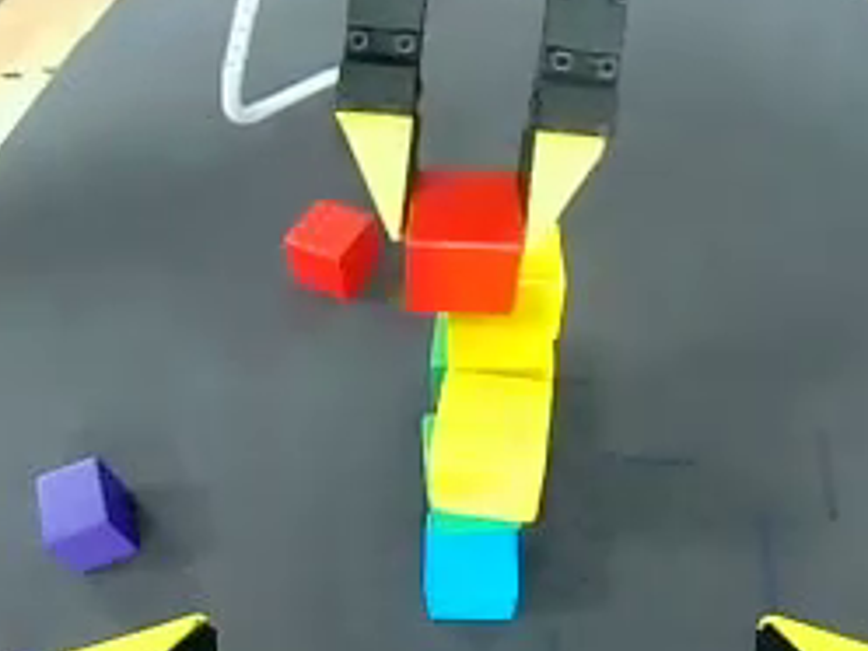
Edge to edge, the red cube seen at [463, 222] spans 3.0 cm.
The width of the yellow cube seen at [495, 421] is 3.1 cm.
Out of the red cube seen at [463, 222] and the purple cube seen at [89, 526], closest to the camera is the red cube.
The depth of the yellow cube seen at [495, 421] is 19.7 cm.
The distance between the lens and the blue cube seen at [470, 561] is 23.4 cm.
